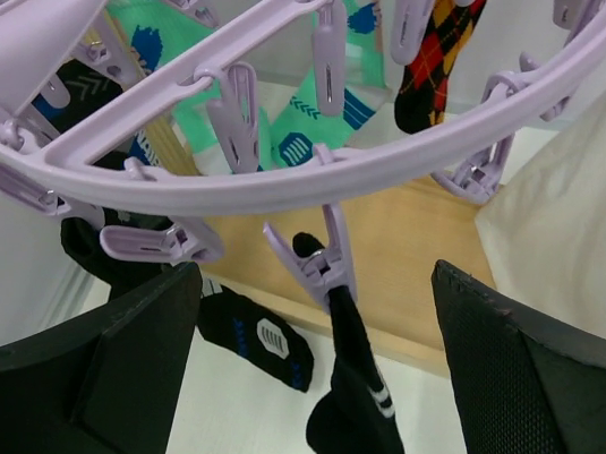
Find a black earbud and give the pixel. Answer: Not in the image
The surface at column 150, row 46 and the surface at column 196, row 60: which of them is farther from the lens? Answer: The surface at column 150, row 46
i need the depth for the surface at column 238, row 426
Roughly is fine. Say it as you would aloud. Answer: Twenty inches
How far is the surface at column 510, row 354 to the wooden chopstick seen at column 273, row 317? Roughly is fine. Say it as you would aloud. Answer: Not in the image
